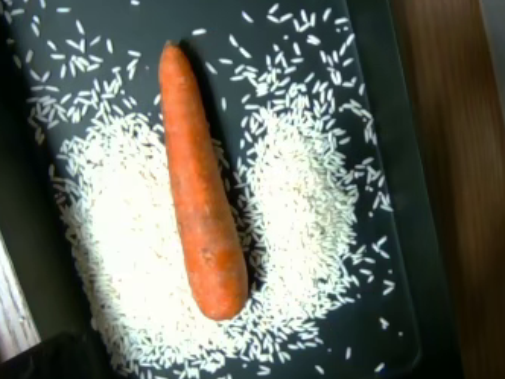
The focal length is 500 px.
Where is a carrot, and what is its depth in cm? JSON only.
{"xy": [204, 219], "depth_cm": 23.9}
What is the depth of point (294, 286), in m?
0.270
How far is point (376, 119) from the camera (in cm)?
26.0
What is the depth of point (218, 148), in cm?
25.3
